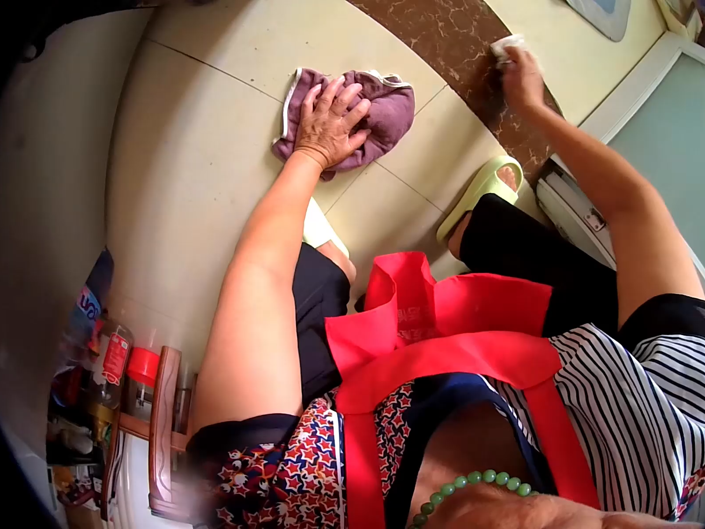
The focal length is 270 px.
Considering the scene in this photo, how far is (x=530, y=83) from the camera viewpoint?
0.907ft

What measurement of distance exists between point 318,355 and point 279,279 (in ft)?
0.364

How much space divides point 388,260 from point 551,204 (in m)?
0.407

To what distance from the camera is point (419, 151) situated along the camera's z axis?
1.522 feet

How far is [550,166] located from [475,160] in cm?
21.7

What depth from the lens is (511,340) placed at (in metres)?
0.214

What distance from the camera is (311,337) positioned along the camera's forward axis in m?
0.345

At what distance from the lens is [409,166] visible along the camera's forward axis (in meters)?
0.488

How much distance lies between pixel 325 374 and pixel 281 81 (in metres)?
0.428

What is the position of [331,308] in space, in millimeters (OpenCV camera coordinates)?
(-35, 72, 438)

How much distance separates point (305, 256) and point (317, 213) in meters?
0.110

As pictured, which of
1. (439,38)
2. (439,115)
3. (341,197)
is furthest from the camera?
(341,197)

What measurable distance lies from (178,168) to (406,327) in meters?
0.545

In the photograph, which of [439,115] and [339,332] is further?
[439,115]

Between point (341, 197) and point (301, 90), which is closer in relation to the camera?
point (301, 90)

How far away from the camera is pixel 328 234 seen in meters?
0.546

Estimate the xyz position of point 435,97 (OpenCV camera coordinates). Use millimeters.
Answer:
(133, -285, 382)

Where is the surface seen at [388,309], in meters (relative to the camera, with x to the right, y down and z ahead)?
(0.044, 0.055, 0.325)

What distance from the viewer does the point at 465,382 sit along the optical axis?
0.136 meters

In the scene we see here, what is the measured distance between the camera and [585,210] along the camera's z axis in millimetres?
389

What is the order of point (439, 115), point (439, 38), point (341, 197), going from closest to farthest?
point (439, 38) < point (439, 115) < point (341, 197)

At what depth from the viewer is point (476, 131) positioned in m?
0.427

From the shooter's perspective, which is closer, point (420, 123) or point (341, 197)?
point (420, 123)
